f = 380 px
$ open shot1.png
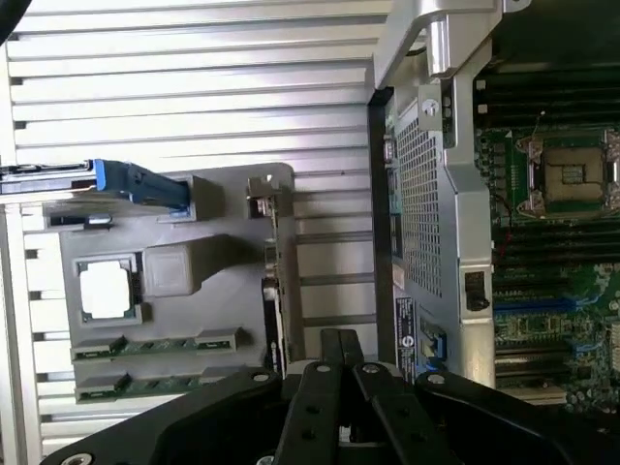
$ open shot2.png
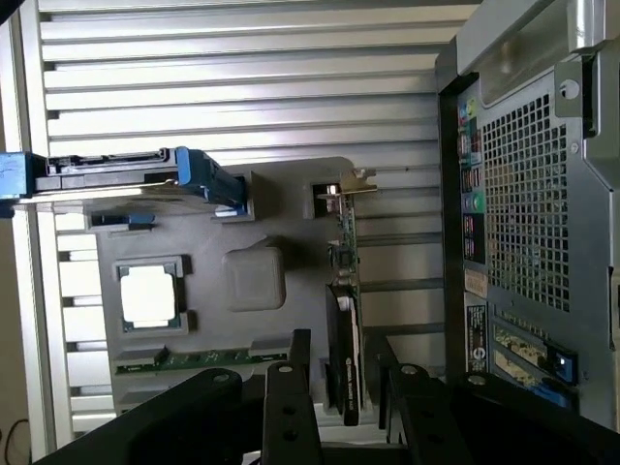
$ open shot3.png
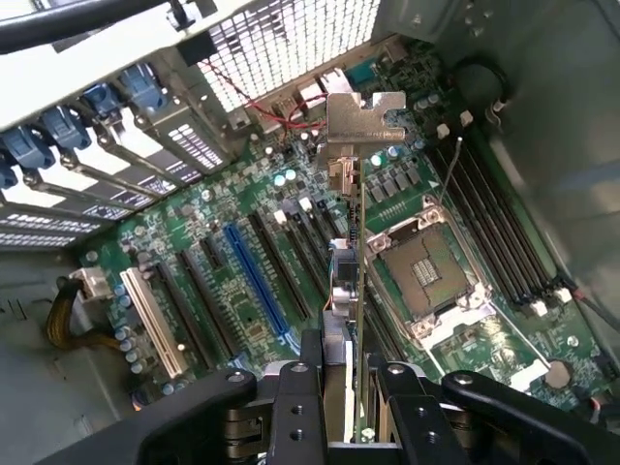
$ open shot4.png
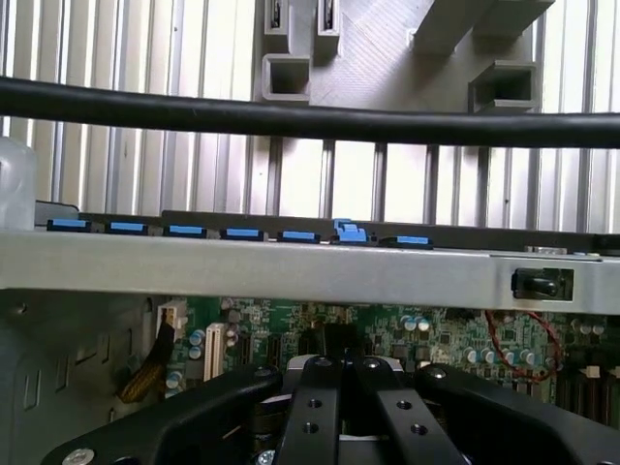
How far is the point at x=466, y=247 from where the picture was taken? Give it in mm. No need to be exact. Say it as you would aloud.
Two hundred seventy millimetres

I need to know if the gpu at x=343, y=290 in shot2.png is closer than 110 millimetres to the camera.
No

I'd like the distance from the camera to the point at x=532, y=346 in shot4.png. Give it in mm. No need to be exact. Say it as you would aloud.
Two hundred sixty-nine millimetres

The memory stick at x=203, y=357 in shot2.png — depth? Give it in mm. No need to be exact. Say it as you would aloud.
Three hundred thirteen millimetres

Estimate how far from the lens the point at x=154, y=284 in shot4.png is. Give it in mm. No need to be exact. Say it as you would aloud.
One hundred twelve millimetres

